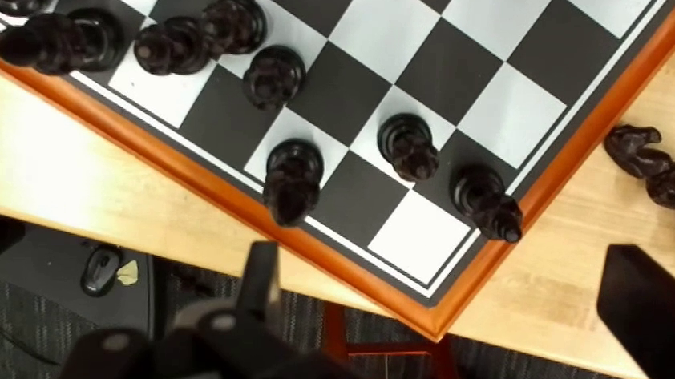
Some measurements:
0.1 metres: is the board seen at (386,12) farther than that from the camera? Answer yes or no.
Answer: yes
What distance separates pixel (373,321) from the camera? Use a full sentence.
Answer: The distance from the camera to pixel (373,321) is 1.373 metres.
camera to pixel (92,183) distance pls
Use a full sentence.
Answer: From where the picture was taken, pixel (92,183) is about 0.331 metres away.
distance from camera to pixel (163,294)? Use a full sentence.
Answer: The estimated depth of pixel (163,294) from the camera is 1.329 metres.
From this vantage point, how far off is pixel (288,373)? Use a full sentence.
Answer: The camera sees pixel (288,373) at a depth of 0.091 metres.
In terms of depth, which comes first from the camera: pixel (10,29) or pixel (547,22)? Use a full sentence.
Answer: Of pixel (547,22) and pixel (10,29), the one nearer the lens is pixel (10,29).
